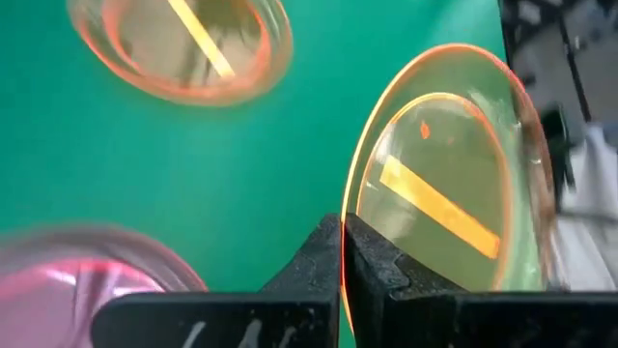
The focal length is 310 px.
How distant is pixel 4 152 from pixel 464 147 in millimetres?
261

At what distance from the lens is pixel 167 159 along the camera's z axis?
0.21 meters

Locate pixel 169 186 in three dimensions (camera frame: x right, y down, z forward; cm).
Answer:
(-9.4, 0.6, 20.6)

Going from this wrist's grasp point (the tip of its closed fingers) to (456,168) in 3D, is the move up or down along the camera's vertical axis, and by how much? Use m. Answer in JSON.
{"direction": "up", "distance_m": 0.023}

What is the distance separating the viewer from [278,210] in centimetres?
22.4

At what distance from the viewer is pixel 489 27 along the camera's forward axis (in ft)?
1.41

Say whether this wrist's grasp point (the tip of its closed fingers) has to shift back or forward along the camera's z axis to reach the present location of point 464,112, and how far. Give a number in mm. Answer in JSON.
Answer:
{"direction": "forward", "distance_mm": 52}

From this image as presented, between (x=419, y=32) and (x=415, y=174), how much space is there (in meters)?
0.29

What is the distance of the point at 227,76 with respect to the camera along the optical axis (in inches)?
10.01

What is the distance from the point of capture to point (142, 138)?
212 millimetres

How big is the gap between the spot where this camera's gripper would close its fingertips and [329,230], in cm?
2.2

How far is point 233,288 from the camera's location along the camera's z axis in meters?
0.19

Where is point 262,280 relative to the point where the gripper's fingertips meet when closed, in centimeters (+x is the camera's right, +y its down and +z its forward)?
(-4.2, 4.8, 9.2)

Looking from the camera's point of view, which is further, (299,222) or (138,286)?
(299,222)

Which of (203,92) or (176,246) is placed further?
(203,92)

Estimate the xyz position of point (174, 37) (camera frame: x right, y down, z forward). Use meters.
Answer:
(-0.111, -0.113, 0.251)

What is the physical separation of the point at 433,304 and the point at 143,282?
0.600 feet

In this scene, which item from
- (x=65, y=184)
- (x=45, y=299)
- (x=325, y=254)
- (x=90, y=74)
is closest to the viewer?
(x=325, y=254)

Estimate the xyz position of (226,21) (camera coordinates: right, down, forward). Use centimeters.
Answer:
(-7.5, -13.6, 27.3)

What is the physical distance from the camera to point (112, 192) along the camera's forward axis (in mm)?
193

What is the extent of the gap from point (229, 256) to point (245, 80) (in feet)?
0.47

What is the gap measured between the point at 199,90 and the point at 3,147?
0.400 ft

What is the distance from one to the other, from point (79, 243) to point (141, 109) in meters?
0.10

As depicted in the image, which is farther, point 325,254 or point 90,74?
point 90,74

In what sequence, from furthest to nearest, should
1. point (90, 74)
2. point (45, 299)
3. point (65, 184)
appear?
1. point (90, 74)
2. point (65, 184)
3. point (45, 299)

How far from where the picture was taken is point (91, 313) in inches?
6.46

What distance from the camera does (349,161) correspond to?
0.858ft
